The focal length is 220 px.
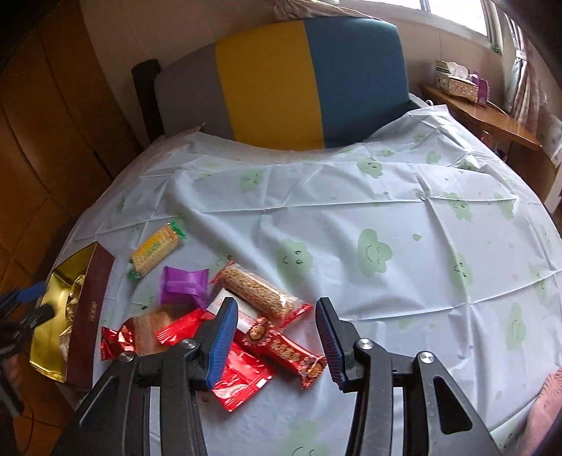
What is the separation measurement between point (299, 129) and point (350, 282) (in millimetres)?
746

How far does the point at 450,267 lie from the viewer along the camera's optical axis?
7.85 inches

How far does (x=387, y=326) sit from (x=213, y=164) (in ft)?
1.764

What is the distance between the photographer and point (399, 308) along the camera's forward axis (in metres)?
0.193

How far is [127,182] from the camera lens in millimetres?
588

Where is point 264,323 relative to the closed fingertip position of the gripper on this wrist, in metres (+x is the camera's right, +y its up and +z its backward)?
(-0.012, -0.041, -0.073)

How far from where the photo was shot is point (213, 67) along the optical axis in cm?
63.8

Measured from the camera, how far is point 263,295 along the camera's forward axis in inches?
8.39

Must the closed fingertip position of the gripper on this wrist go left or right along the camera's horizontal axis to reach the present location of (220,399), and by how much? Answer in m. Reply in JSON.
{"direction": "left", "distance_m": 0.050}

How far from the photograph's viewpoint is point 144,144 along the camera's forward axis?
123.5cm

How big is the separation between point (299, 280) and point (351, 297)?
6.1 centimetres

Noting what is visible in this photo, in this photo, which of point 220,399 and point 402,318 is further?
point 402,318

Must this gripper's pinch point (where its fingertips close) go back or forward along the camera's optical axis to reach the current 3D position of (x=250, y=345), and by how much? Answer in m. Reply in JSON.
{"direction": "forward", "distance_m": 0.062}

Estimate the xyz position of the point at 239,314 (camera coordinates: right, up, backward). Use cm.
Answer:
(-3.8, -7.2, -21.4)

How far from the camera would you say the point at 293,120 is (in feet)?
2.471

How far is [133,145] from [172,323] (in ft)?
4.987

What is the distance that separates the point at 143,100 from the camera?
2.656ft

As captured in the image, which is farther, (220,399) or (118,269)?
(118,269)

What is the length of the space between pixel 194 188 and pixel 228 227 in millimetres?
162

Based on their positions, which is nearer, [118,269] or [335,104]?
[118,269]

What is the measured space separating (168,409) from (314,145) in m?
0.891

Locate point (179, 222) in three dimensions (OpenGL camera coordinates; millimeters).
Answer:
(-167, 40, -345)

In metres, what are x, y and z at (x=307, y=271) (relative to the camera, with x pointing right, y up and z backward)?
(0.036, -0.030, -0.244)

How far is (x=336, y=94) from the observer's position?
643mm

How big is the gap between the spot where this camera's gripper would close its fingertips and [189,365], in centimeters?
7.2

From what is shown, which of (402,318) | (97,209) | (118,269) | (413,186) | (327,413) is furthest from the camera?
(97,209)

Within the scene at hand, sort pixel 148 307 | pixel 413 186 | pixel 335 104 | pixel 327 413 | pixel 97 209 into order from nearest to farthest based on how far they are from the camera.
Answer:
1. pixel 327 413
2. pixel 148 307
3. pixel 413 186
4. pixel 97 209
5. pixel 335 104
